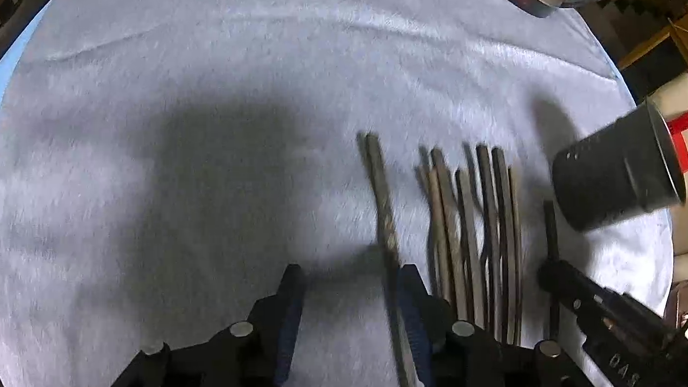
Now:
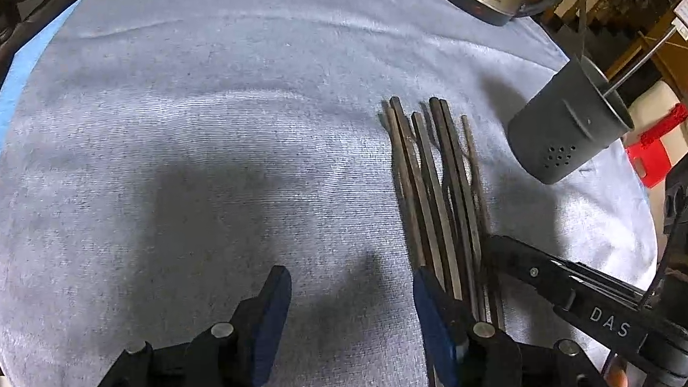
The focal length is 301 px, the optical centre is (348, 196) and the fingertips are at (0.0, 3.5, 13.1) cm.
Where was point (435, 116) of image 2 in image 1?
[482, 172]
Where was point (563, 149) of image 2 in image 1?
[611, 211]
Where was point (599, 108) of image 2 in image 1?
[658, 176]
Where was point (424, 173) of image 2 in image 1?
[464, 257]
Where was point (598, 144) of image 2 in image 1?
[647, 210]
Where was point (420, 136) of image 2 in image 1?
[463, 204]
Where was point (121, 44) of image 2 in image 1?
[92, 69]
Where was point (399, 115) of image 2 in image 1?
[441, 177]
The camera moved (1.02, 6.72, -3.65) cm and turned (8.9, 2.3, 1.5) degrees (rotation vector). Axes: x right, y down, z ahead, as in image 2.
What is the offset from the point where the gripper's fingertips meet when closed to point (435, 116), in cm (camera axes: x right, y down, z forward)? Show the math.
Same point in image 1: (482, 172)
Lens distortion: small
With the camera's turn undone = (482, 172) rotated by (-8.9, -2.3, -1.5) degrees = (468, 216)
Shift in y = 216 - 116 = 100 px
Pixels from centre = 216 - 196 = 20 px
Depth = (focal length · move down - pixels from centre · move ahead) / shift = (301 · 6.72 - 20 · (-3.65)) / 100 = (2022.72 - (-73)) / 100 = 2095.72 / 100 = 21.0 cm
Right of the camera ≈ 6.4 cm
Down from the camera ≈ -5.9 cm
Offset = (right, down, depth) - fingertips = (6.4, -5.9, 21.0) - (0.0, 3.5, 13.1) = (6.4, -9.4, 7.9) cm
Between the fingers? no
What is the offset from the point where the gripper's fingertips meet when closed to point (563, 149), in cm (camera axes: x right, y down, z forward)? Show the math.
Same point in image 1: (611, 211)
Lens distortion: too large to triangulate
Estimated depth ≈ 19.6 cm
Right of the camera ≈ 17.3 cm
Down from the camera ≈ -3.8 cm
Offset = (right, down, depth) - fingertips = (17.3, -3.8, 19.6) - (0.0, 3.5, 13.1) = (17.3, -7.3, 6.5) cm
Between the fingers? no
